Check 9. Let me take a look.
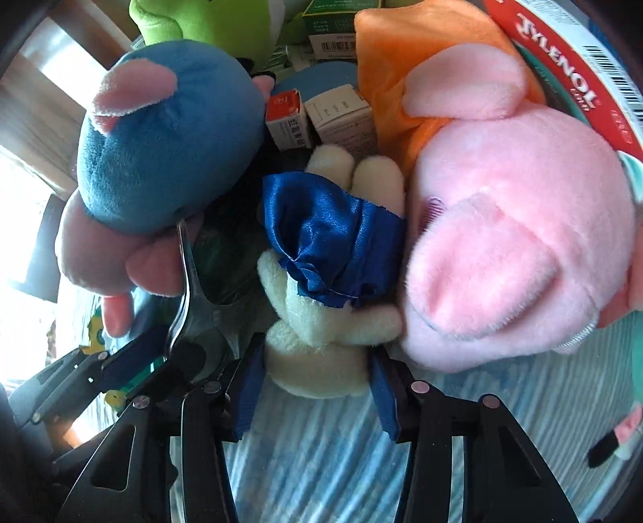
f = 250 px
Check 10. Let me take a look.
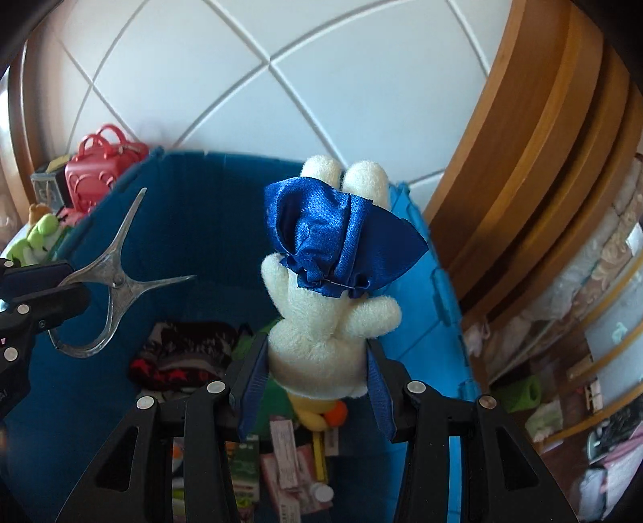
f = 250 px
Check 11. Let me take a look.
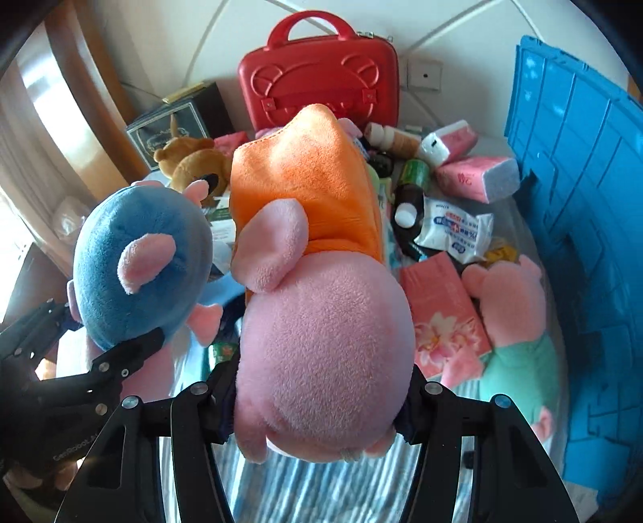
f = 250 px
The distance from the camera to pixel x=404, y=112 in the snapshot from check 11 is 47.9 cm.
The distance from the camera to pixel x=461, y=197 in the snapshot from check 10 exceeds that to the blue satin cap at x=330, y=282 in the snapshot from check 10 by 30.7 cm.
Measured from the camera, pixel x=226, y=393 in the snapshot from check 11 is 7.9 cm away.
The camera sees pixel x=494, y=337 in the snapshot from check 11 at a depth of 18.0 cm.
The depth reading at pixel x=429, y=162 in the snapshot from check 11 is 35.4 cm.
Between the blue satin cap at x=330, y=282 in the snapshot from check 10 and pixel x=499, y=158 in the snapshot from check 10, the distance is 44.1 cm.
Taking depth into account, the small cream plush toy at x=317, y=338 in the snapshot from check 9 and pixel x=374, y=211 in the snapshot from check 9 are 4.9 cm apart.
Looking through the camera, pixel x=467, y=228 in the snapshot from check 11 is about 26.7 cm away.
